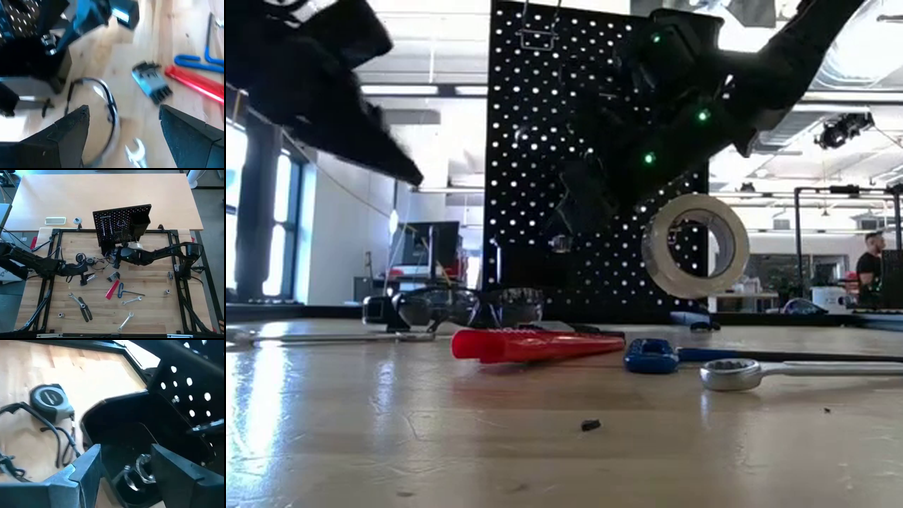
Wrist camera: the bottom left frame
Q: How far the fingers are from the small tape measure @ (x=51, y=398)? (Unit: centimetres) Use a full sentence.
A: The separation between the fingertips and the small tape measure @ (x=51, y=398) measures 16.8 centimetres.
